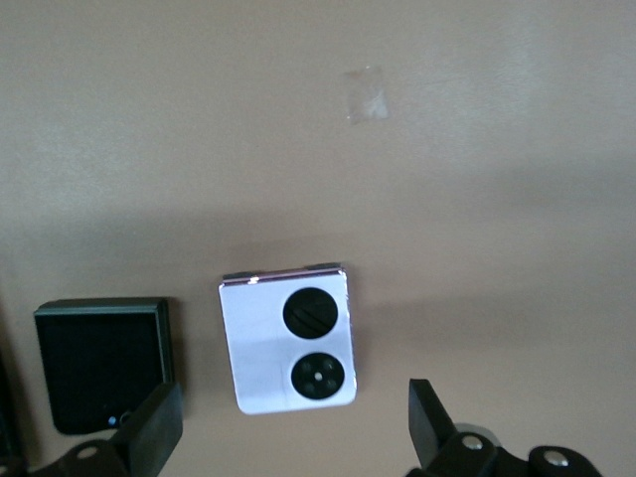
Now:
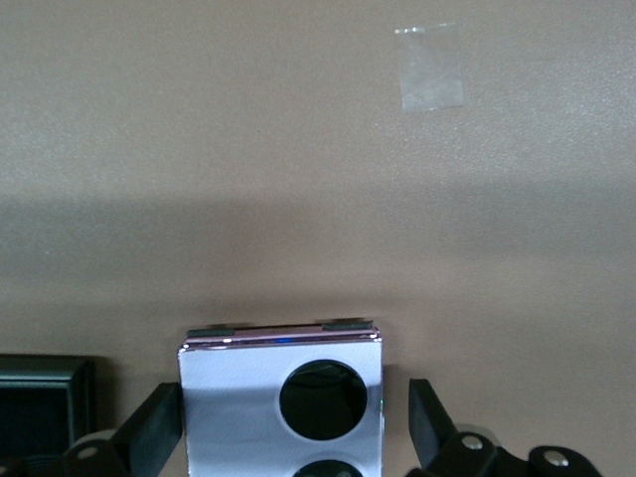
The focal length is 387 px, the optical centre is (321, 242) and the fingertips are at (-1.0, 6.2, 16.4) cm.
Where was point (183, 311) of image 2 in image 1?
[219, 264]
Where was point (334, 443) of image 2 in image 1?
[320, 341]
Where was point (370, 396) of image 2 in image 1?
[339, 309]
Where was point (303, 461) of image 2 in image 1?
[301, 354]
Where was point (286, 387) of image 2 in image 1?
[286, 305]
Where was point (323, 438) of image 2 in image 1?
[312, 338]
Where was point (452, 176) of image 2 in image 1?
[387, 164]
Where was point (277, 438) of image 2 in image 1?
[283, 340]
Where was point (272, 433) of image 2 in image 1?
[280, 337]
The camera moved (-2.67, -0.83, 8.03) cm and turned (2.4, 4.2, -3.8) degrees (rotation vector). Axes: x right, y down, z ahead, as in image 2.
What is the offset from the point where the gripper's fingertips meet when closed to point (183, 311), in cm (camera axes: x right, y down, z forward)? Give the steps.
Match in image 1: (219, 264)
Lens distortion: small
With the camera's turn undone = (219, 264) rotated by (-2.4, -4.2, 3.8) degrees = (186, 273)
Parallax in y = 273 − 311 = -38 px
Pixels from centre = 273 − 242 = 31 px
Depth = (focal length × move down − pixels from centre × move ahead) / parallax = (387 × (-0.83) − 31 × 8.03) / (-38) = (-321.21 − 248.93) / (-38) = -570.14 / (-38) = 15.0 cm
Right of the camera = (x − centre x) × depth / focal length = (183 − 321) × 15.0 / 387 = -5.3 cm
Down from the camera = (y − centre y) × depth / focal length = (311 − 242) × 15.0 / 387 = 2.7 cm
From the fingertips = (right, down, depth) − fingertips = (-5.3, 2.7, 15.0) − (-1.0, 6.2, 16.4) = (-4.3, -3.5, -1.4) cm
Between the fingers? no
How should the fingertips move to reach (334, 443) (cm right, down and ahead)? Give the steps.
Match in image 1: (320, 341)
Lens distortion: small
With the camera's turn undone = (320, 341) rotated by (-2.4, -4.2, 3.8) degrees = (284, 358)
Parallax in y = 358 − 443 = -85 px
Pixels from centre = 358 − 242 = 116 px
Depth = (focal length × move down − pixels from centre × move ahead) / parallax = (387 × (-0.83) − 116 × 8.03) / (-85) = (-321.21 − 931.48) / (-85) = -1252.69 / (-85) = 14.7 cm
Right of the camera = (x − centre x) × depth / focal length = (334 − 321) × 14.7 / 387 = 0.5 cm
Down from the camera = (y − centre y) × depth / focal length = (443 − 242) × 14.7 / 387 = 7.6 cm
From the fingertips = (right, down, depth) − fingertips = (0.5, 7.6, 14.7) − (-1.0, 6.2, 16.4) = (1.5, 1.4, -1.7) cm
Between the fingers? maybe
